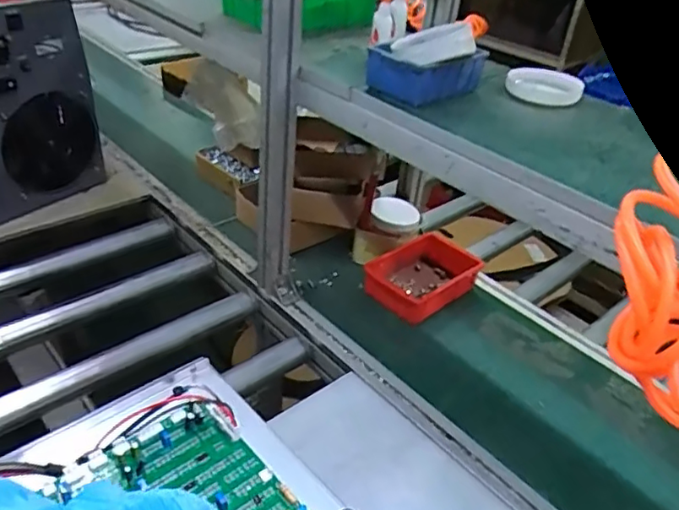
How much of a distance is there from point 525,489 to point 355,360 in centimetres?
29.7

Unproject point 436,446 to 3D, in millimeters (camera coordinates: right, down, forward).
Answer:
(126, 250, 769)

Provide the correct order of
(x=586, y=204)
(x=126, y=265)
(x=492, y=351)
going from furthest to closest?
(x=126, y=265) > (x=492, y=351) > (x=586, y=204)

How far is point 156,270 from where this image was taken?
1.07m

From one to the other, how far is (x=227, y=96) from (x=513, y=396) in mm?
835

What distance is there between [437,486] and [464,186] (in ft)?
1.23

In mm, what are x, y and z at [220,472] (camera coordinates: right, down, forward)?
(-90, 164, 444)

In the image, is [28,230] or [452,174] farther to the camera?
[28,230]

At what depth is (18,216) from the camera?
1092mm

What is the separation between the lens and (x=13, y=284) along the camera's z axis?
1.02 meters

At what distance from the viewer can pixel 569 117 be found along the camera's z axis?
76.6 centimetres

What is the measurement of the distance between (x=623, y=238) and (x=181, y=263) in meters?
0.85

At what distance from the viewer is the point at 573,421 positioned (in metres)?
0.86

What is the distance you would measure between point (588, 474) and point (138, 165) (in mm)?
1057

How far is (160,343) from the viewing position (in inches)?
37.87

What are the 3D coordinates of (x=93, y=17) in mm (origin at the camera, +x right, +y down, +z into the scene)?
(-830, -802, 1985)

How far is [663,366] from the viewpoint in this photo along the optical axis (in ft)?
1.32

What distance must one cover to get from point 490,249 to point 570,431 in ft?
1.60

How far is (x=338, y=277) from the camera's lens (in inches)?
42.10

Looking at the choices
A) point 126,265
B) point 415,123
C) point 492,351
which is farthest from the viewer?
point 126,265

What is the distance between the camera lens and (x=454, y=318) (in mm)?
1004

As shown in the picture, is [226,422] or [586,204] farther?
[586,204]

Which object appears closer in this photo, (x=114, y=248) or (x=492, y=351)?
(x=492, y=351)
